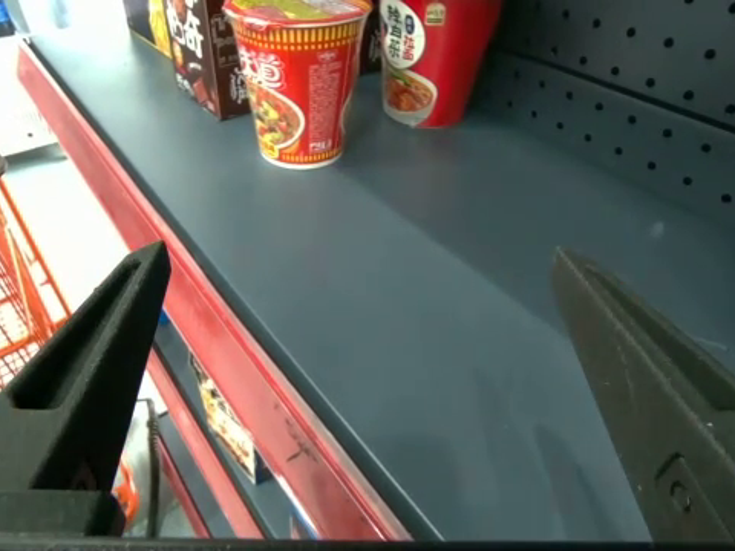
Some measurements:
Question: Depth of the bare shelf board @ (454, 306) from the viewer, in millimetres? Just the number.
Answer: 291

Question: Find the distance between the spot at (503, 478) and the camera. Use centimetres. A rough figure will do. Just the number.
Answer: 22

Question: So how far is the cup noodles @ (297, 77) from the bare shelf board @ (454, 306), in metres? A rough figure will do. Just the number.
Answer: 0.19

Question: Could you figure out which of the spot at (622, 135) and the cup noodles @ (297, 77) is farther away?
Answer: spot at (622, 135)

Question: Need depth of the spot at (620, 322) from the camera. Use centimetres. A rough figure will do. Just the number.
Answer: 10

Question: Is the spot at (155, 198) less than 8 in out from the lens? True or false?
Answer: false

